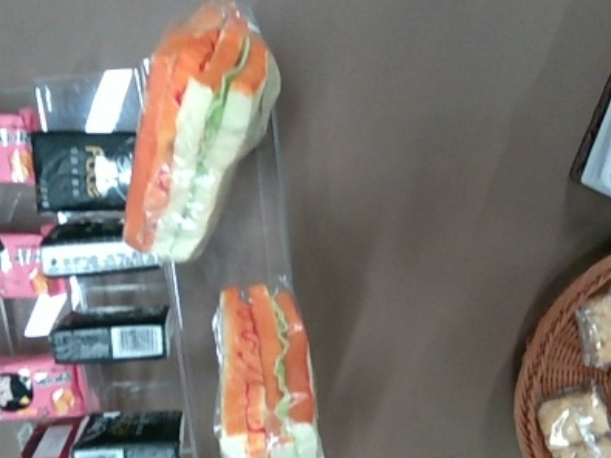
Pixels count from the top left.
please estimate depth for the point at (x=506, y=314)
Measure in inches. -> 22.5 inches
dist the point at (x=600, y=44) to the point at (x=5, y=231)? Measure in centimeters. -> 54.5 centimeters
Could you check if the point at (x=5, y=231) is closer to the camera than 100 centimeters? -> Yes
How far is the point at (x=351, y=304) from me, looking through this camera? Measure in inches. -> 21.7 inches
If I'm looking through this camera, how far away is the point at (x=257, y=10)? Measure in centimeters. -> 50.0 centimeters
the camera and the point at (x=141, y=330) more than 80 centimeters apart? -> No
